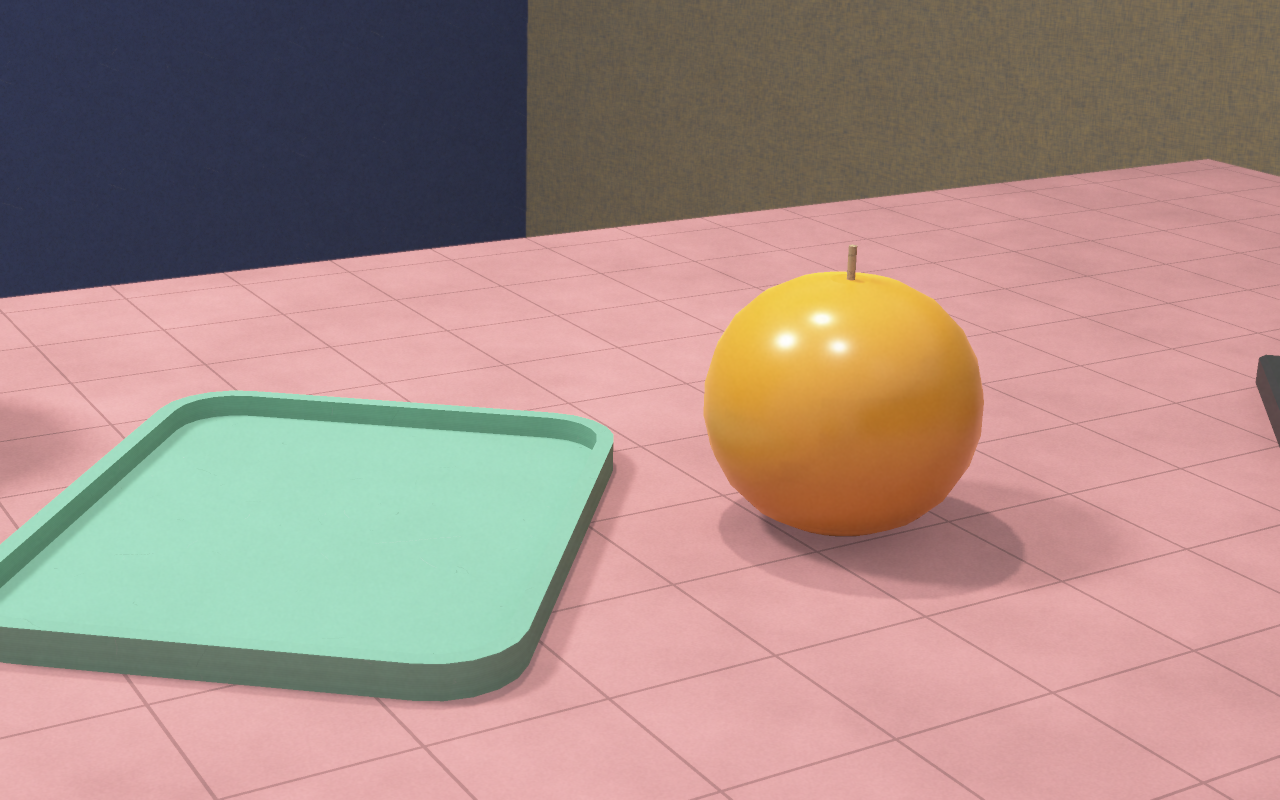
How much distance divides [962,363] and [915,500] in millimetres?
42

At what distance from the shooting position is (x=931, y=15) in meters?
3.23

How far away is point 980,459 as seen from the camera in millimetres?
639

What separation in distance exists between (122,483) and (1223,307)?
48.6cm

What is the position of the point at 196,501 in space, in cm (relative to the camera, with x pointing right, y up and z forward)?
(-13.5, -3.1, 57.6)

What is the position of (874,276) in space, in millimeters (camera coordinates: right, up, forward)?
(70, 37, 566)

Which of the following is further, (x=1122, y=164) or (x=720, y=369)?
(x=1122, y=164)

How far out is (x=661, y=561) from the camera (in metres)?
0.55

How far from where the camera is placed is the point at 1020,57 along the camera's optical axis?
3.14 m

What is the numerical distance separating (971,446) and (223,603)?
0.22 meters

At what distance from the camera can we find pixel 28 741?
1.449 ft

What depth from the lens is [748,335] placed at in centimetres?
54.9

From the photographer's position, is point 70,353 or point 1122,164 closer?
point 70,353

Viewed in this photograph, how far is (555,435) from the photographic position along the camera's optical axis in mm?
638

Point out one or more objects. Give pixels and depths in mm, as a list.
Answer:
- tray (310, 546): 546 mm

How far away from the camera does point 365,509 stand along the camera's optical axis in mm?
574

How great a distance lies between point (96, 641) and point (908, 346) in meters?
0.23

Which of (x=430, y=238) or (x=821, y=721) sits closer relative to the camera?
(x=821, y=721)
